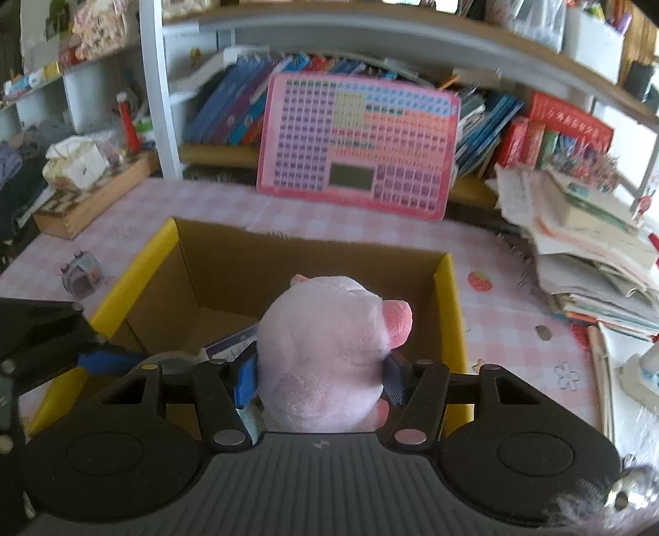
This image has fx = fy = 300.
| the pink keyboard board at x=358, y=144 depth | 0.457 metres |
| measured depth of the surface at x=540, y=228 | 0.317 metres |
| larger camera distance the coin at x=543, y=332 or the pink plush pig at x=325, y=351 | The coin |
| the small grey toy at x=80, y=273 observed depth | 0.312 metres |
| depth at the surface at x=120, y=213 | 0.477 metres |
| range to the surface at x=267, y=500 | 0.040 metres |
